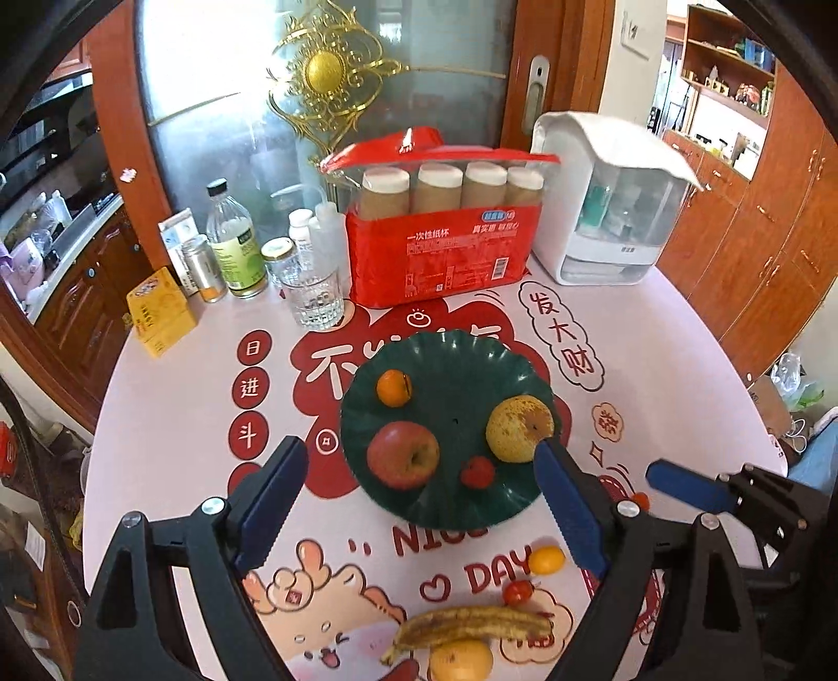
1. To grasp the apple, what opening width is needed? (Unit: centimetres)
6.4 cm.
2. need distance the green plate at (451, 362) to the kumquat at (546, 559)
(Unit: centimetres)
25.1 cm.
3. Is the cherry tomato nearer to the camera than the red paper-cup pack, or the other way round?
The cherry tomato.
4. Width of the mandarin please. (Unit: centimetres)
4.0 cm.
5. Which of the green plate and the browned banana is the camera farther from?
The green plate.
6. hey which is further back, the apple or the mandarin
The mandarin.
7. Pick the nearer of the kumquat and the round table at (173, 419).
The kumquat.
